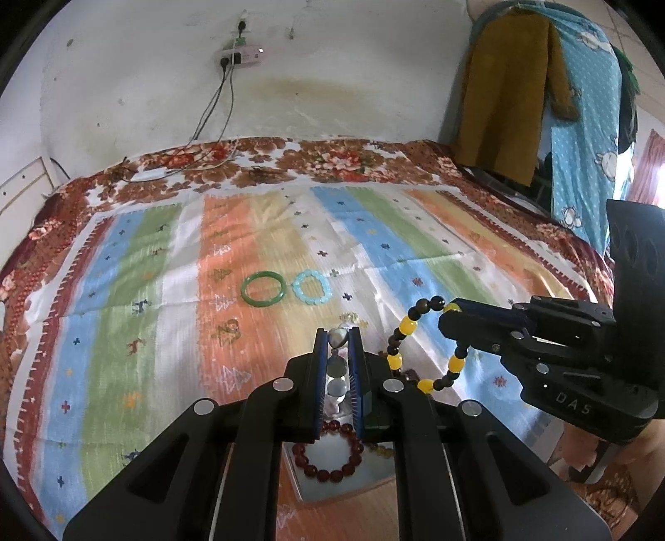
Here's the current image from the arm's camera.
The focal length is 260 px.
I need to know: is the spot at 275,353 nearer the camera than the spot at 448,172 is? yes
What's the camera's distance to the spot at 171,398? roughly 223 mm
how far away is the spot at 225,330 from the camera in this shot roughly 323 mm
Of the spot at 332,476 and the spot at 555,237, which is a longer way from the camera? the spot at 555,237
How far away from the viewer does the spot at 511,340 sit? roughly 106 mm
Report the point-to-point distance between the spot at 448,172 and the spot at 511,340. roughly 1170 mm
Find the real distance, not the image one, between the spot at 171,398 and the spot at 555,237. roughly 1156 mm
